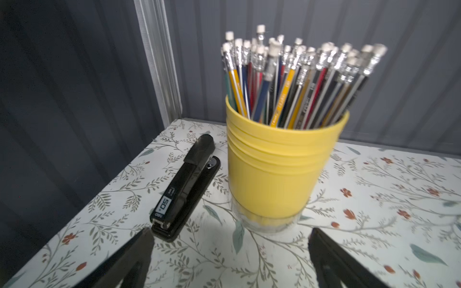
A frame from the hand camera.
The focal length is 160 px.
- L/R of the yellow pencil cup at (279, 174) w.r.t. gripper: Right.
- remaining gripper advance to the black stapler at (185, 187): 10.9 centimeters.
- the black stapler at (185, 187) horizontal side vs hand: Left.
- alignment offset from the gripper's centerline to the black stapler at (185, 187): Left 6.1 centimeters; down 6.1 centimeters.
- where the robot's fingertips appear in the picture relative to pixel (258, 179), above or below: Below.
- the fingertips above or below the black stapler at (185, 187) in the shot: Below.
